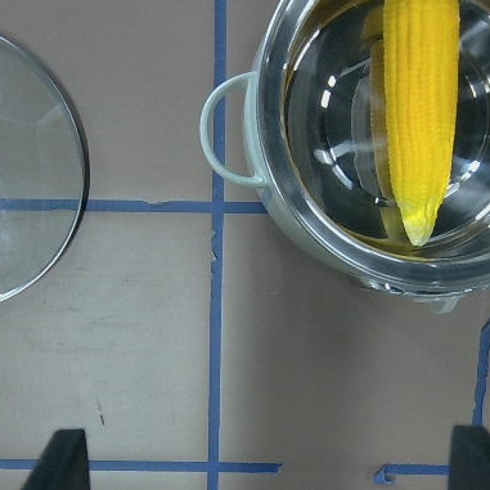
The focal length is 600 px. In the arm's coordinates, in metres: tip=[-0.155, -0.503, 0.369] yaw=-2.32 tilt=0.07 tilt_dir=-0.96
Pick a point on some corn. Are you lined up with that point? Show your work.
Corn: pixel (421, 28)
Where the gripper would land: (241, 282)
Gap right in the image ≈ 0.118 m
Gap up in the image ≈ 0.179 m
Image right, in the arm's axes = (cos(yaw), sin(yaw)) = (cos(-2.32), sin(-2.32)) = (-0.681, -0.732)
Image up, in the arm's axes = (-sin(yaw), cos(yaw)) = (0.732, -0.681)
Move = gap right * image right + gap up * image up = 0.118 * (-0.681, -0.732) + 0.179 * (0.732, -0.681) = (0.051, -0.208) m
Goal = tip + move = (-0.155, -0.503) + (0.051, -0.208) = (-0.104, -0.711) m
Distance to move = sqrt(0.051^2 + (-0.208)^2) = 0.214 m
Lined up (within 0.02 m)? 0.214 >= 0.02, so no
